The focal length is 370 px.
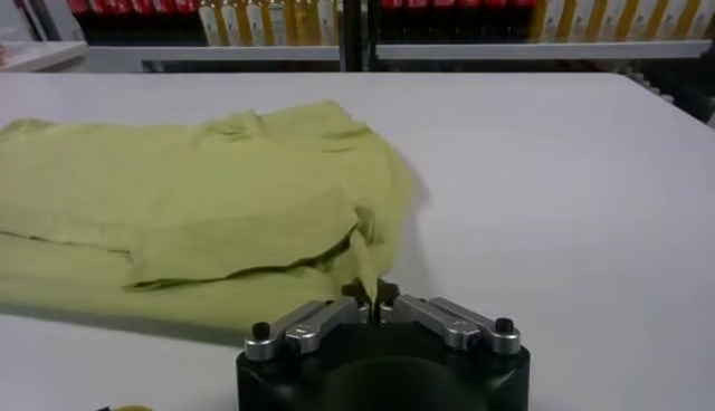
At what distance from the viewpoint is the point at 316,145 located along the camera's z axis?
0.42 meters

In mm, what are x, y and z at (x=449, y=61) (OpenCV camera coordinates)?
(287, -481, 1203)

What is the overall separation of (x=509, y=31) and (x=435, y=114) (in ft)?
2.40

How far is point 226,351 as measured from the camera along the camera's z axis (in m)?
0.25

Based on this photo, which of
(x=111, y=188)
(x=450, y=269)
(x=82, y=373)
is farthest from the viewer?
(x=111, y=188)

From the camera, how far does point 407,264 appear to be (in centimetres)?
28.2

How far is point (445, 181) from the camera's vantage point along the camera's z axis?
37.1 cm

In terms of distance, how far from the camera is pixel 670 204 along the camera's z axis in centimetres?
32.9

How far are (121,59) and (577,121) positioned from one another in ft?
4.38

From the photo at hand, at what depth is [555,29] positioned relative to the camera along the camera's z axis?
1.01 meters

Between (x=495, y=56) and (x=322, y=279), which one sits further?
(x=495, y=56)

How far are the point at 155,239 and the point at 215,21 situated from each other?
1049mm

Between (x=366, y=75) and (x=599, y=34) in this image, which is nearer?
(x=366, y=75)

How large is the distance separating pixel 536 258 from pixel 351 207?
0.15 meters

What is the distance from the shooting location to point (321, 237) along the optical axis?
28.2 centimetres

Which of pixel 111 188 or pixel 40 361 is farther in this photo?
pixel 111 188

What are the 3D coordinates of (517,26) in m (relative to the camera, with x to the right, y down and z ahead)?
(0.438, -0.514, 1.029)

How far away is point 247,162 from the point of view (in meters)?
0.39

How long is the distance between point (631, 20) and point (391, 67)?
65.3cm

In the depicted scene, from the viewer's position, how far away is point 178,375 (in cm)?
21.0

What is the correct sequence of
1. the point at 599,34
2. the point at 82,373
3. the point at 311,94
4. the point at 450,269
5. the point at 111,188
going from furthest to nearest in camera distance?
the point at 599,34 > the point at 311,94 > the point at 111,188 > the point at 450,269 > the point at 82,373

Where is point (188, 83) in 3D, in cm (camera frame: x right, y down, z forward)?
(-29.7, -21.8, 63.3)

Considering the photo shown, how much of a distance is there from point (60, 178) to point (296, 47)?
34.01 inches
